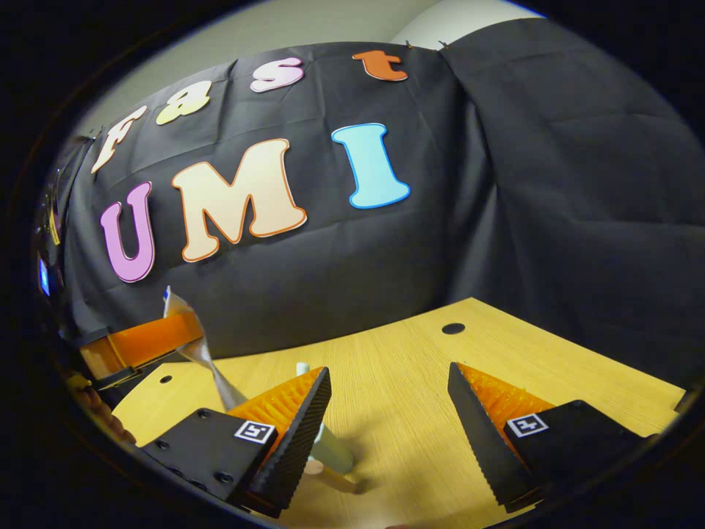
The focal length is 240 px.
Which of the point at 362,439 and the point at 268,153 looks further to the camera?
the point at 268,153

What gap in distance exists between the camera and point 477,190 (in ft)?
2.047

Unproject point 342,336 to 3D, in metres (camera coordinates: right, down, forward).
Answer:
(-0.031, 0.221, 0.617)

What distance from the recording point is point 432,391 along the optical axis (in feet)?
0.955

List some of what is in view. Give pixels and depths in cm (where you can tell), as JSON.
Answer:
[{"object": "pale cup", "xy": [336, 452]}, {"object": "tube", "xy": [210, 370]}, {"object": "desktop", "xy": [401, 382], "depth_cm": 34.0}]

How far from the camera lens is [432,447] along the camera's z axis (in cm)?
18.4

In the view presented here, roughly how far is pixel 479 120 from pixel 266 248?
833mm

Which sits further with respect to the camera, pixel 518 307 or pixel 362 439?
pixel 518 307

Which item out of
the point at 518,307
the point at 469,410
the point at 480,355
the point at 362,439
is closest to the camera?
the point at 469,410

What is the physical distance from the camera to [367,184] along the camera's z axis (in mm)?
603

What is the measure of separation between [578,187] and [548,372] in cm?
53.3

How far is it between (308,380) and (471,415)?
95mm

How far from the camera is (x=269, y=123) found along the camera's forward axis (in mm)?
558

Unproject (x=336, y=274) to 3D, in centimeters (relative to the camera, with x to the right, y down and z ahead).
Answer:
(-4.1, 2.9, 60.3)

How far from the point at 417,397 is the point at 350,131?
29.08 inches

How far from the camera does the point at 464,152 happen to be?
2.014 ft

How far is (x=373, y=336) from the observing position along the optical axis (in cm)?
54.3

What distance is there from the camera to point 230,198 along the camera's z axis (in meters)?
0.557
